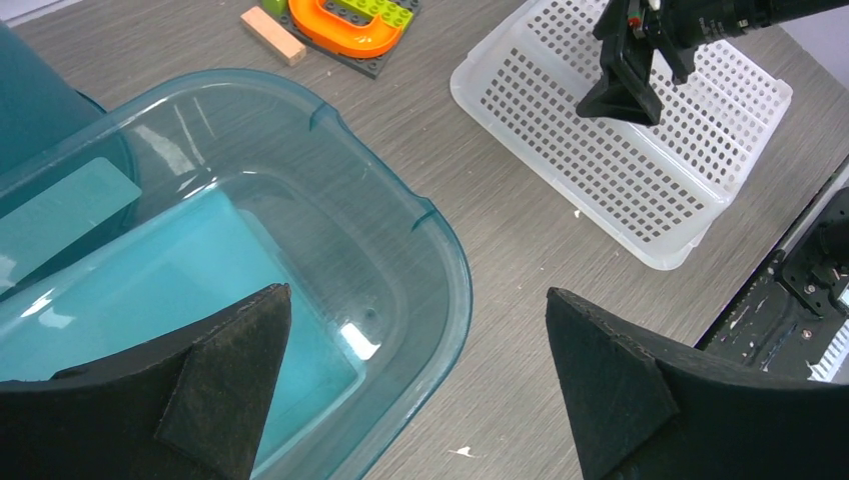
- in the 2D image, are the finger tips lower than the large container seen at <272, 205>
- Yes.
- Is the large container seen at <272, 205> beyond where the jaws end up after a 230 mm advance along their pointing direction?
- No
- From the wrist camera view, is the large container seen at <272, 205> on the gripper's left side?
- Yes
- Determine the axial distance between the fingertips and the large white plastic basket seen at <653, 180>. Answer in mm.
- Approx. 234 mm.
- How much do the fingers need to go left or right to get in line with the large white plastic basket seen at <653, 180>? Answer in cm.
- Just about 22.6 cm right.
